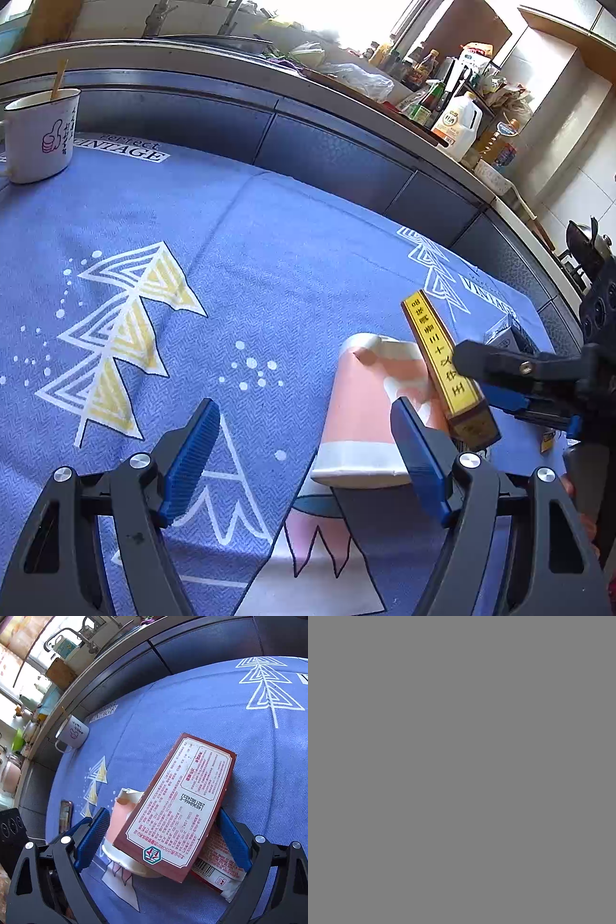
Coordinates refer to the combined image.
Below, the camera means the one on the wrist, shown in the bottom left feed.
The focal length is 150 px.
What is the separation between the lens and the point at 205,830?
93 millimetres

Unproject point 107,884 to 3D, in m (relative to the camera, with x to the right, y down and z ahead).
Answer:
(-0.079, 0.184, 0.173)

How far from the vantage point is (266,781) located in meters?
0.111

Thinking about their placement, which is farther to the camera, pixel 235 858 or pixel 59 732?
pixel 59 732

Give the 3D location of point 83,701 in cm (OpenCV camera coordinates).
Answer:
(-30.1, -28.9, 51.6)

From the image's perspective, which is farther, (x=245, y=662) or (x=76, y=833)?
(x=245, y=662)

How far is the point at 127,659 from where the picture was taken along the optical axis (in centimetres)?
37.8

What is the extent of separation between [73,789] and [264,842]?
39.8cm

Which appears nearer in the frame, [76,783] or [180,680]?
[180,680]

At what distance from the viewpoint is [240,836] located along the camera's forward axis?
0.071 metres

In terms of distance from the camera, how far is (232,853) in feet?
0.245

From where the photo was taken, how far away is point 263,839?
0.061 metres

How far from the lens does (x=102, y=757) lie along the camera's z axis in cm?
30.5

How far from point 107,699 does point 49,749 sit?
23.41 inches

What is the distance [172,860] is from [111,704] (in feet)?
1.540

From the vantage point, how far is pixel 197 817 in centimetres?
9.9

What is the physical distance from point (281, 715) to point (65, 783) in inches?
20.90
